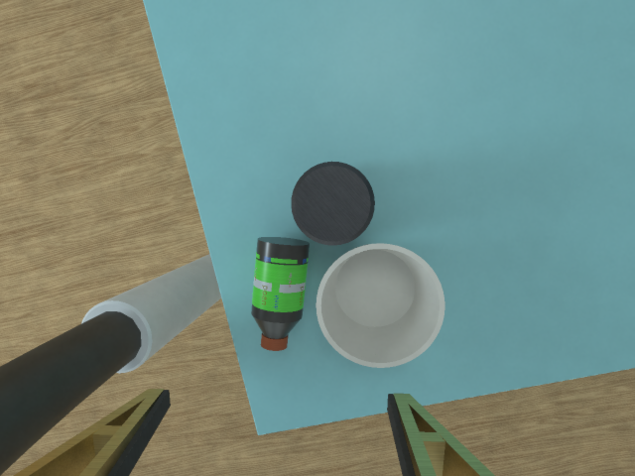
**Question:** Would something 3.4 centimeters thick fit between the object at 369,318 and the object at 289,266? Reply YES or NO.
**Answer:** NO

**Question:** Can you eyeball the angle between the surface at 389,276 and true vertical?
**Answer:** 90°

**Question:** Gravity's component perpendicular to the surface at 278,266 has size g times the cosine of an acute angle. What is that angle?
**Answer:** 2°

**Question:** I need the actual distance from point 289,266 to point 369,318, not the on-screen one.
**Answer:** 12.0 centimeters

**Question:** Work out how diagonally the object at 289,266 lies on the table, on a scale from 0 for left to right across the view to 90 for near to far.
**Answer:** 84°

